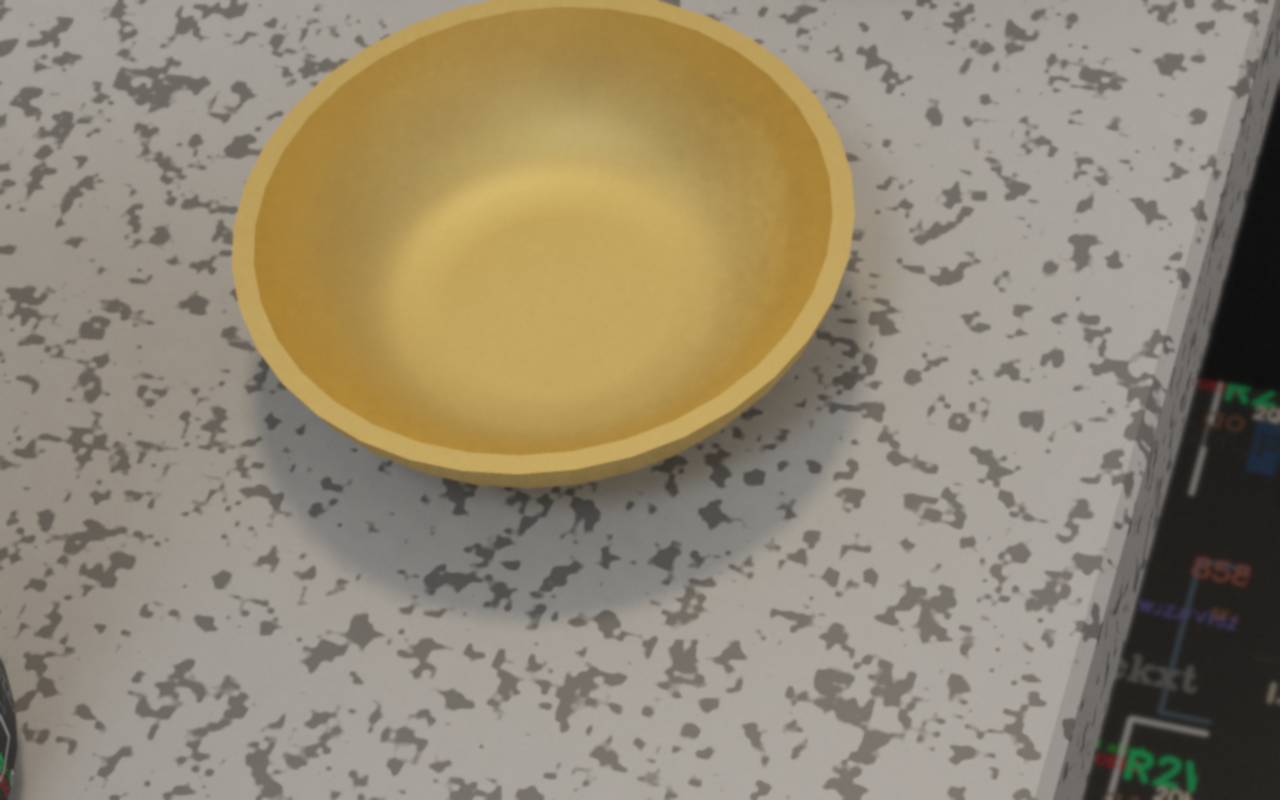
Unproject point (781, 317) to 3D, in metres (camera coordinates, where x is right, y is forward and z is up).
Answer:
(0.019, 0.518, 0.011)

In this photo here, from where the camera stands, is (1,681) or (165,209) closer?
(1,681)

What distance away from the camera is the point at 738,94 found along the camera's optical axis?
0.54 meters

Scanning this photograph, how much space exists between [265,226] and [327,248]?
1.3cm

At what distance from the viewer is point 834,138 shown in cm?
52.2

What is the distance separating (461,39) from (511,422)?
60mm

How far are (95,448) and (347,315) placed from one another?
1.56 inches

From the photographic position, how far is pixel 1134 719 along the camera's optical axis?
1.37 metres

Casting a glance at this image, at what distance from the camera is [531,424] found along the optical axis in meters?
0.52

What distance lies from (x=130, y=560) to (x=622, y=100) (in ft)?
0.32

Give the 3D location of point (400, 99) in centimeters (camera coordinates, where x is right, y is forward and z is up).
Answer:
(-3.4, 54.3, 4.3)

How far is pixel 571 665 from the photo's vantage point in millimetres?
501

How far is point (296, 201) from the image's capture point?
0.53 metres

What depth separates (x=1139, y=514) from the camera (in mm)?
517

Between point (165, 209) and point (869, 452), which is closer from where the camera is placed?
point (869, 452)

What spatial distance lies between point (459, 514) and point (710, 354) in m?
0.04

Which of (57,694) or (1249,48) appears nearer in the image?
(57,694)

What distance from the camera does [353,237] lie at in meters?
0.54

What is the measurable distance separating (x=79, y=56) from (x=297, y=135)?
0.194 ft

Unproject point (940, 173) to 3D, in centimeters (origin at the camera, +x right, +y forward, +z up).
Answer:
(4.3, 54.6, 3.3)

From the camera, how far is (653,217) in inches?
21.29
